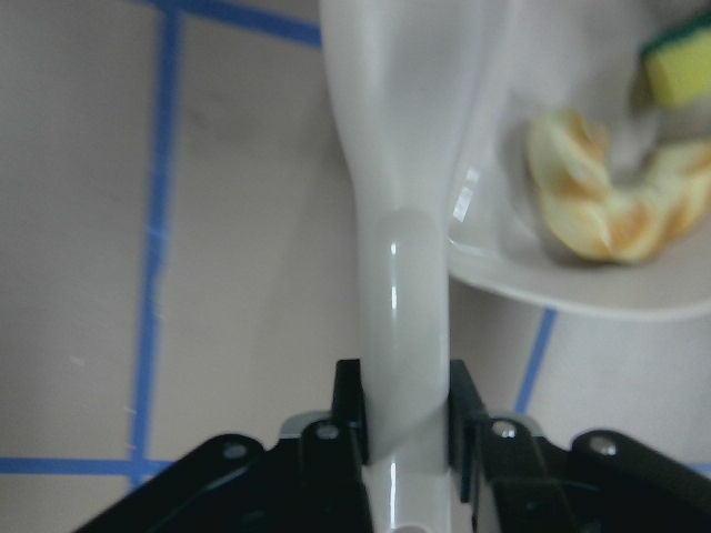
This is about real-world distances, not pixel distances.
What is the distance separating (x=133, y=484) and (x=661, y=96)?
36.6cm

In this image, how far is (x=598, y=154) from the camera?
0.276m

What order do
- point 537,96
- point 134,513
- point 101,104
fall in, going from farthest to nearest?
point 537,96, point 101,104, point 134,513

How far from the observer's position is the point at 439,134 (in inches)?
5.38

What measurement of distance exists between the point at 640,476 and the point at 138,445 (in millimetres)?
268

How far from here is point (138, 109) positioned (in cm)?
23.7

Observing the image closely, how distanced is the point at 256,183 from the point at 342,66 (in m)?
0.136

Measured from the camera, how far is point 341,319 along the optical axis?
29.6cm

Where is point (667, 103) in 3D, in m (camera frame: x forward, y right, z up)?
(0.288, 0.168, 0.090)

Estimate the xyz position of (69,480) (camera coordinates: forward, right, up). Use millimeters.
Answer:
(284, -162, -118)

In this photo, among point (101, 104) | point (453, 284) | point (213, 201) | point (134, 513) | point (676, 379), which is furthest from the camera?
point (676, 379)

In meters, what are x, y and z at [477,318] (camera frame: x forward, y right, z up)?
(0.320, 0.069, -0.033)

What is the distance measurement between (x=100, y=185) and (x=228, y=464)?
0.190 metres

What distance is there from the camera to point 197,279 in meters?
0.268

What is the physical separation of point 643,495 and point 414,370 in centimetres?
5.7

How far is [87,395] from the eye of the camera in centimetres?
27.2

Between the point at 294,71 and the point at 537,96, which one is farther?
the point at 537,96

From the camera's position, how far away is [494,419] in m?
0.114

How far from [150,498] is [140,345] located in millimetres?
199

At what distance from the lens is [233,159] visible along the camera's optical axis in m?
0.255

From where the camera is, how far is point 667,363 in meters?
0.373

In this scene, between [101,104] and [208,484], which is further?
[101,104]

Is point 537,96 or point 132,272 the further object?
point 537,96
